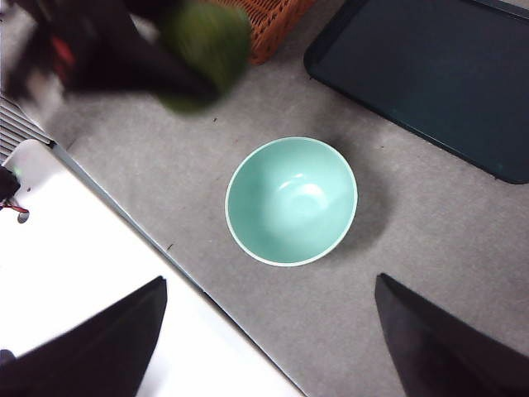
I can touch the dark tray at pixel [440, 66] with my fingertips by moving 17 cm right, 6 cm up and 30 cm forward.
The approach-axis offset between the TCP and the teal bowl at pixel [293, 194] is 25 cm.
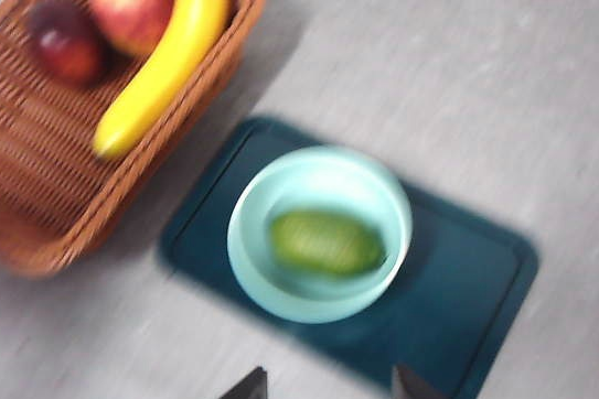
The approach-axis offset between the TCP and the dark tray at pixel [442, 319] is 22 cm.
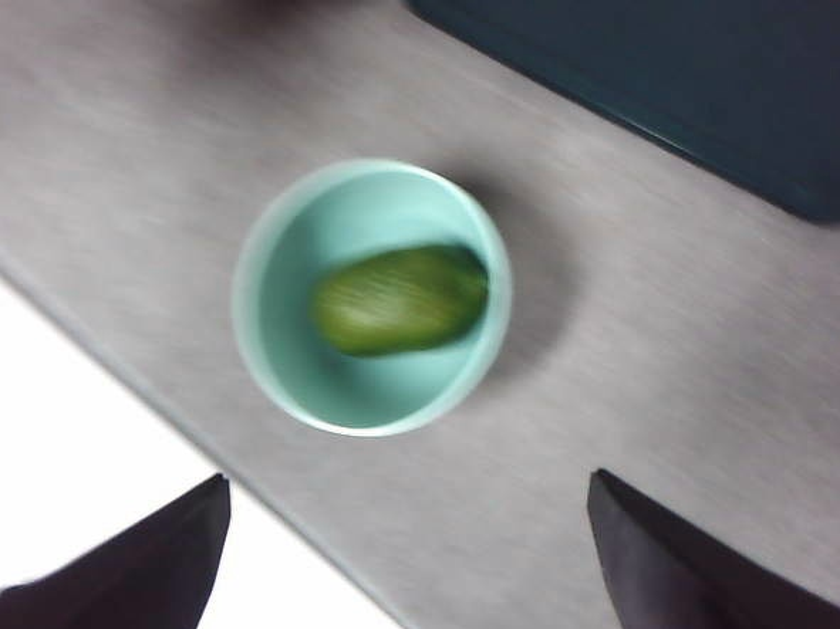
The approach-axis offset between the TCP and the teal bowl at pixel [351, 212] is 20 cm.
